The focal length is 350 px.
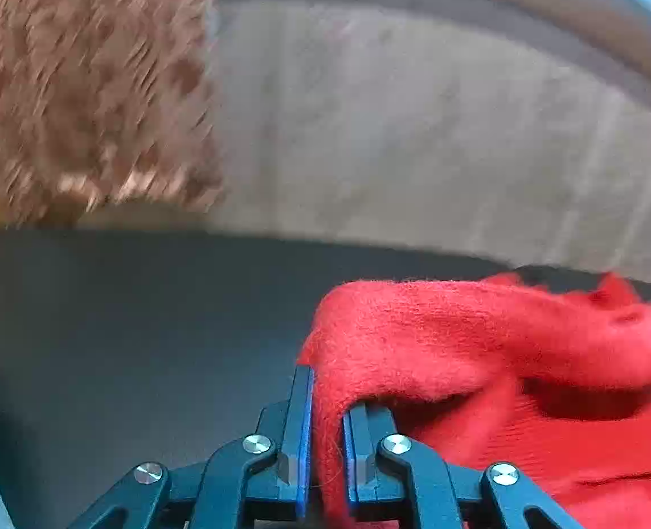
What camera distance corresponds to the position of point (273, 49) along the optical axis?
1.359 feet

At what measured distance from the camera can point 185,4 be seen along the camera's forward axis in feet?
0.84

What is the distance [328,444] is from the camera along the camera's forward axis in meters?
0.09

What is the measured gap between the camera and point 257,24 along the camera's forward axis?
15.31 inches

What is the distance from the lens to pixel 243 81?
0.44 m

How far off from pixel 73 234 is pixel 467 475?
1.554ft

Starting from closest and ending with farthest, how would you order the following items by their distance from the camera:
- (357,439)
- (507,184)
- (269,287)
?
(357,439)
(269,287)
(507,184)

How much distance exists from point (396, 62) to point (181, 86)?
0.930 feet

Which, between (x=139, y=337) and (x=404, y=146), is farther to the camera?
(x=404, y=146)

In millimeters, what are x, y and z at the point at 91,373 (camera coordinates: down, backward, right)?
(84, -218, -183)

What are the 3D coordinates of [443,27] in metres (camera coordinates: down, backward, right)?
(-0.323, -0.374, 0.160)

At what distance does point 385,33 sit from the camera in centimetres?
39.0

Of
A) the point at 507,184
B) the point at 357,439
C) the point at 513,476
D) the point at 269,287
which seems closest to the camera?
the point at 513,476

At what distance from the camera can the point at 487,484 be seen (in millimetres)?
59

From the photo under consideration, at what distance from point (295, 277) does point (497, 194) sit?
15.53 inches

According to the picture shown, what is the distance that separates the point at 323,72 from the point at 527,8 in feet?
1.05

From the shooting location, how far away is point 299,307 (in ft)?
0.97

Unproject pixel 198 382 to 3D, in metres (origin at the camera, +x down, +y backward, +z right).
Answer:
(0.084, -0.229, -0.092)

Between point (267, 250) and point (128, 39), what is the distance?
0.939 ft

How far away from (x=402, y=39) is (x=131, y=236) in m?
0.43

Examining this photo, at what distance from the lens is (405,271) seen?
0.34m

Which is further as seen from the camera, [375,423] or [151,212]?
[151,212]

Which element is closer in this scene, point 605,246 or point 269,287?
point 269,287
